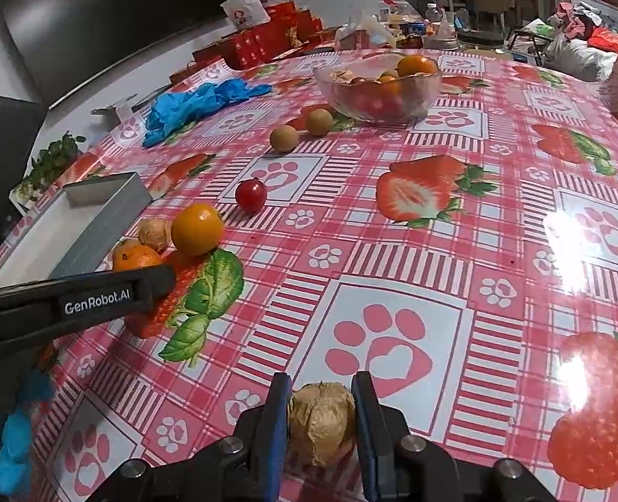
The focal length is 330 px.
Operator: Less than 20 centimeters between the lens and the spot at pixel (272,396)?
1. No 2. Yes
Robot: 2
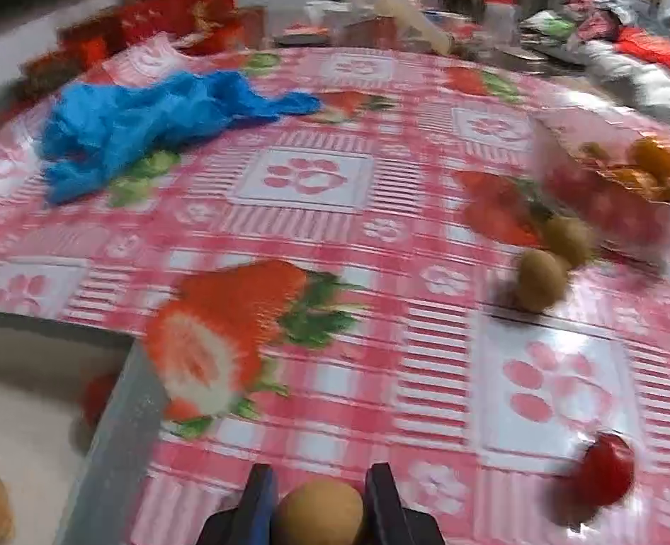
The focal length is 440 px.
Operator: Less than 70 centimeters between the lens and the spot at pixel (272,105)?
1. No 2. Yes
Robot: 2
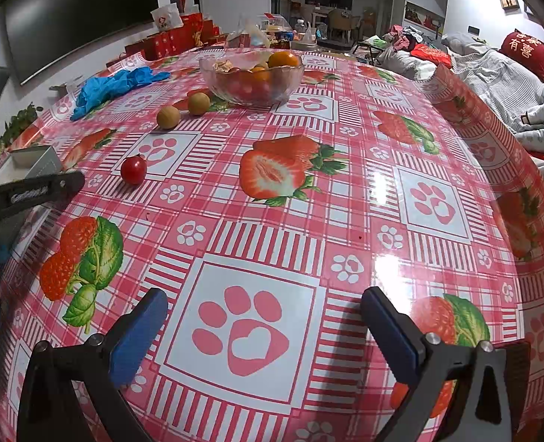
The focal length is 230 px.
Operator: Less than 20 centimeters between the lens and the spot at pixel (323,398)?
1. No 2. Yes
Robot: 2
